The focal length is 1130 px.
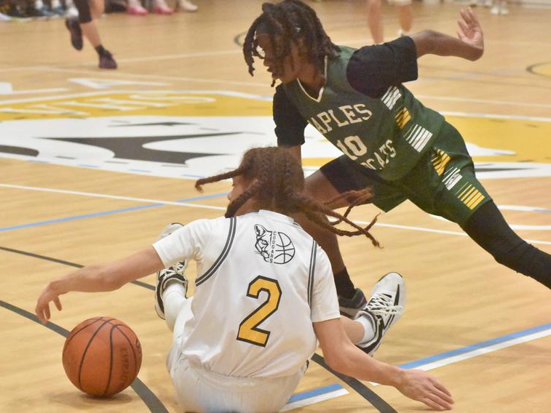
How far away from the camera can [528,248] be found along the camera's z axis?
4430 mm

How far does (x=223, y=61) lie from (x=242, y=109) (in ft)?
13.9

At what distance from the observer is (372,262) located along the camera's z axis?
19.5 feet

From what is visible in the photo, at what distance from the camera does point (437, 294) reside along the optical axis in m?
5.33

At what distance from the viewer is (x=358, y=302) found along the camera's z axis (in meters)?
4.93

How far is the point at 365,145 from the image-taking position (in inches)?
178

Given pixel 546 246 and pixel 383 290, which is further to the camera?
pixel 546 246

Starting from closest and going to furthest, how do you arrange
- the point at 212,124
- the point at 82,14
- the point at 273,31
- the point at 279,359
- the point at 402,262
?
1. the point at 279,359
2. the point at 273,31
3. the point at 402,262
4. the point at 212,124
5. the point at 82,14

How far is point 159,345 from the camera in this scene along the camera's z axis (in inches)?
181

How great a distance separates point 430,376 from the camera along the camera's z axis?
3.74 m

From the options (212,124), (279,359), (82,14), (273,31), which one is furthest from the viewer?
(82,14)

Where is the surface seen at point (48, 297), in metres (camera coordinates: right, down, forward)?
(-0.71, 0.28, 3.52)

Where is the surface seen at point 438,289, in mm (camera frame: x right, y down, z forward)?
(783, 400, 5415)

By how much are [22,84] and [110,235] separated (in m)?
6.90

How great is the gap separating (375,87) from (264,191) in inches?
39.3

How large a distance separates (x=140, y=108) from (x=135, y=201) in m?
4.00

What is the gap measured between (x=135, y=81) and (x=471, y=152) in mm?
5439

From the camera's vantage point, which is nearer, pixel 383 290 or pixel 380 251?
pixel 383 290

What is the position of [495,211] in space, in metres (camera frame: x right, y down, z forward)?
(0.87, 0.02, 4.45)

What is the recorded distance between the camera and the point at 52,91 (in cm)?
1249

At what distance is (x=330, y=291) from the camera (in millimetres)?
3597

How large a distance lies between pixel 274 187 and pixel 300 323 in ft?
1.44
